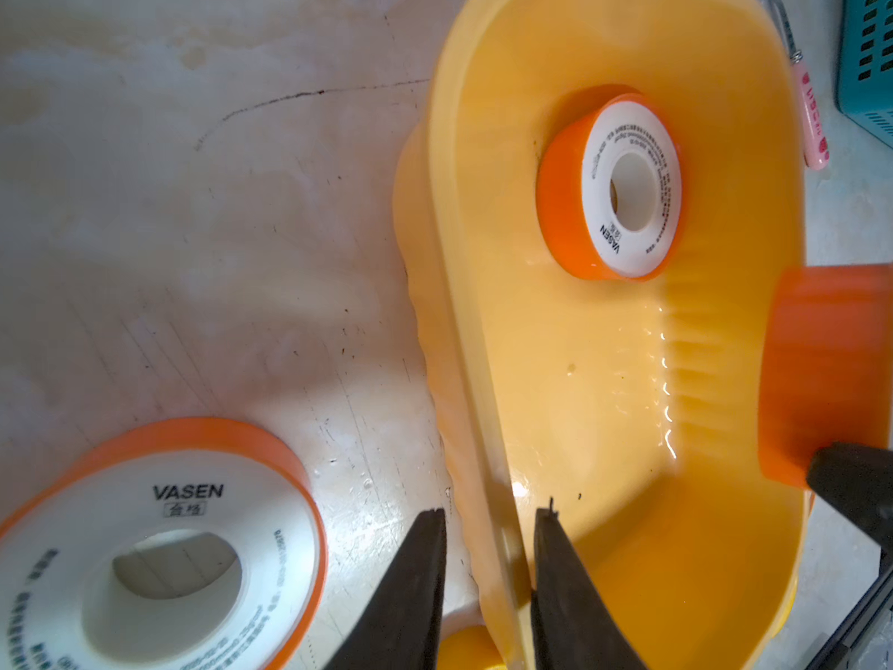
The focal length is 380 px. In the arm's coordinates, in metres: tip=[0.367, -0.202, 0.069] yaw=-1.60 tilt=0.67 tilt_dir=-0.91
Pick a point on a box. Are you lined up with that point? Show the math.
Box: pixel (607, 405)
Spot straight below the gripper: (481, 534)
Error right in the image ~ 0.104 m
Error up in the image ~ 0.005 m
Image right, in the arm's axes = (cos(yaw), sin(yaw)) = (cos(-1.60), sin(-1.60)) = (-0.029, -1.000)
Image up, in the arm's axes = (-sin(yaw), cos(yaw)) = (1.000, -0.029)
Move = error right * image right + error up * image up = 0.104 * (-0.029, -1.000) + 0.005 * (1.000, -0.029) = (0.002, -0.104) m
New position = tip + move = (0.367, -0.202) + (0.002, -0.104) = (0.369, -0.306) m
Distance to move = sqrt(0.002**2 + (-0.104)**2) = 0.104 m
Lined up (within 0.02 m)? 0.104 >= 0.02, so no
